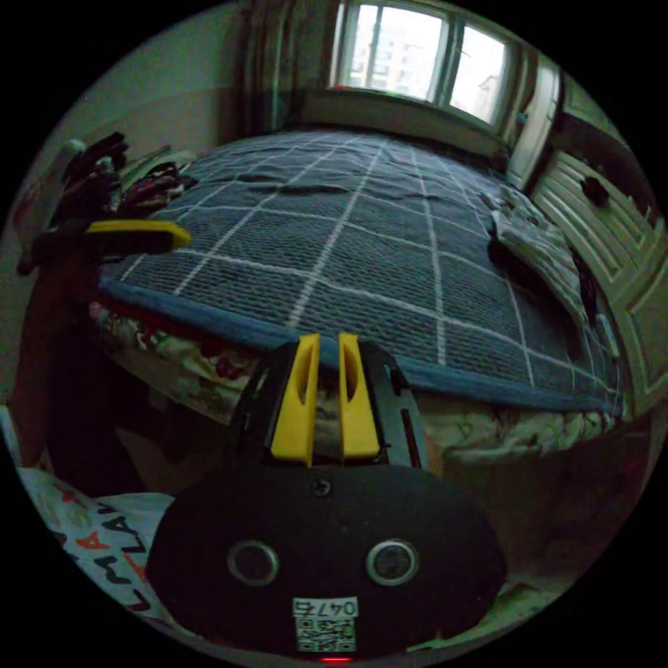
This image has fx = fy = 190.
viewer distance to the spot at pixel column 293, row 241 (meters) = 0.20
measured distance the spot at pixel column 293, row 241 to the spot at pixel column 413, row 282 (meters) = 0.14
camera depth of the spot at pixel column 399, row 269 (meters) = 0.20
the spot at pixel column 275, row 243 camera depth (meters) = 0.20
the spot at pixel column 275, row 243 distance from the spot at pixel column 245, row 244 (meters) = 0.04
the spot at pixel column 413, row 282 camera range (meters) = 0.19
